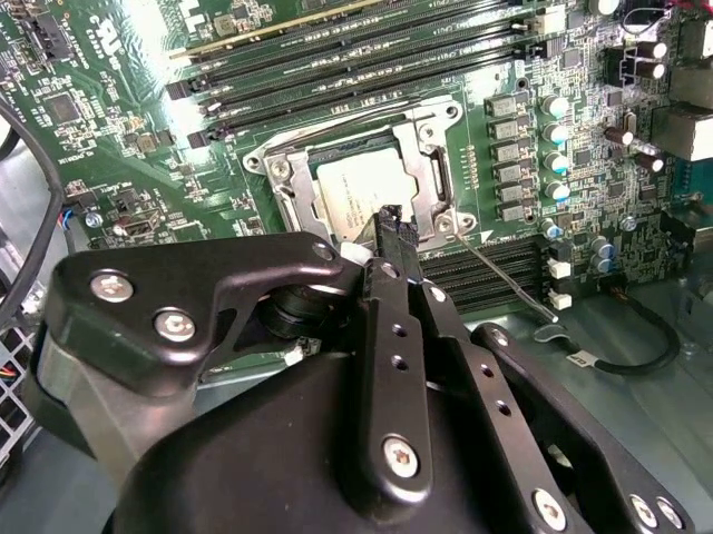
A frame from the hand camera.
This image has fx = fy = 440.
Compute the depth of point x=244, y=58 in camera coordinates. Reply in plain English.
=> About 18.3cm.
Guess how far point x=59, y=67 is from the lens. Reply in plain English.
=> 18.6cm from the camera.
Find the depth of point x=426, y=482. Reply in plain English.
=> Looks like 6.3cm.
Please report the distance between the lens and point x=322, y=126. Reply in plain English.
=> Depth: 19.8cm.
